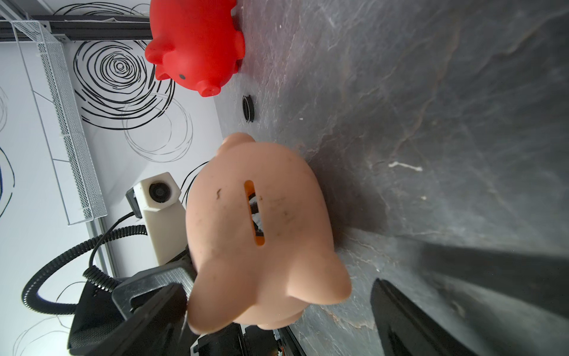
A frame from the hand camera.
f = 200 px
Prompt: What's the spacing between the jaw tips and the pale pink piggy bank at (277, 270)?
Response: 0.9 centimetres

